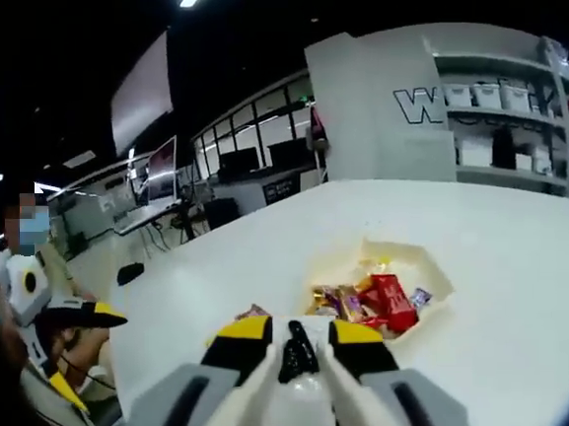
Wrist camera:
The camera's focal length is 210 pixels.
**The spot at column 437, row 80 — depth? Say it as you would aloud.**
One hundred fifteen centimetres.

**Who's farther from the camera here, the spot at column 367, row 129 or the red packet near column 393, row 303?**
The spot at column 367, row 129.

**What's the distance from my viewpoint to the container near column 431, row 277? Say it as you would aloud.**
Twenty-two centimetres.

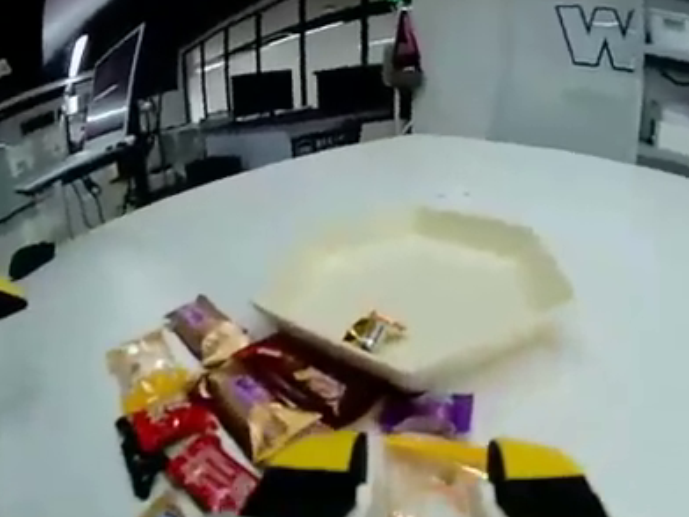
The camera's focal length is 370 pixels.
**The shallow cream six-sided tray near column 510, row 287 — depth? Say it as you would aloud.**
Twenty-five centimetres.

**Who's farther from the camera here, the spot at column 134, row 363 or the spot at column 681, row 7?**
The spot at column 681, row 7.

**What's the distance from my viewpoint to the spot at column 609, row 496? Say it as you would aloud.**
Ten centimetres.

